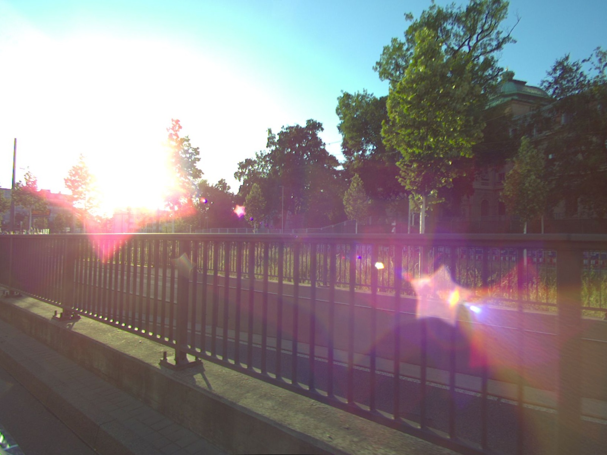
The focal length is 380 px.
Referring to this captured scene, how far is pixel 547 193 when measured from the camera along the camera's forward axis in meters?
19.6

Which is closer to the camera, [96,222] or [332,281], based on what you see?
[332,281]

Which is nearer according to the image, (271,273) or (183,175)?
(271,273)

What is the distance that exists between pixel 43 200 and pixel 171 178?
64.1 feet

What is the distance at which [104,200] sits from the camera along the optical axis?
21.8 meters

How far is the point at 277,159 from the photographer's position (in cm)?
7134

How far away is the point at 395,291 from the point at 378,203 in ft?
150

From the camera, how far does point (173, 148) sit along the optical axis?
15.1 metres

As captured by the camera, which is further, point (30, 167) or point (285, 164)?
point (285, 164)

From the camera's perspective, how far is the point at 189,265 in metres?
14.3

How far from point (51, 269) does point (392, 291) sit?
687cm

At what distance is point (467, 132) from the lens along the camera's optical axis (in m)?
8.51

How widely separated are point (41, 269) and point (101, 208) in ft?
62.5

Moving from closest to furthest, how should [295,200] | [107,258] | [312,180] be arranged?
[107,258] → [312,180] → [295,200]

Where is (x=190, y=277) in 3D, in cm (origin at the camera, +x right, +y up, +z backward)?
(-343, -148, -1131)

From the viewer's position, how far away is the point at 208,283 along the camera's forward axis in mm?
10758

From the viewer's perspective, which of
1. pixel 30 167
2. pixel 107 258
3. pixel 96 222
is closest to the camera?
pixel 107 258

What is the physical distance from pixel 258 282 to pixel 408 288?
11.8ft

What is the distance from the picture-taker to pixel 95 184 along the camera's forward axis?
21.5 meters

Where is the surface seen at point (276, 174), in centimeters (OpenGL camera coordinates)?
(-456, 853, -6291)

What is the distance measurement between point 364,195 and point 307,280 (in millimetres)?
17792

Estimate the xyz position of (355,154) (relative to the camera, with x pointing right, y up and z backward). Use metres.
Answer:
(5.50, 7.61, -40.78)

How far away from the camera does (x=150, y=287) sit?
500 inches
